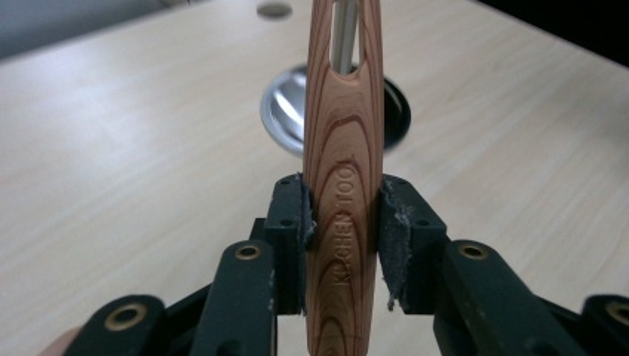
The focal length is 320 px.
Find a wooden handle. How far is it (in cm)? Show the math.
Pixel: (343, 97)
Edge pixels: (305, 176), (380, 178)
Span in pixels = sqrt((380 - 305)^2 + (178 - 176)^2) = 75 px
Actual span ≈ 2.2 cm
Distance from the camera = focal length * actual span / span in pixels = 320 * 2.2 / 75 = 9.4 cm
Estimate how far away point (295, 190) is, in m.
0.097
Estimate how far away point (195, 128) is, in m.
0.286
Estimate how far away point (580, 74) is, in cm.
37.7
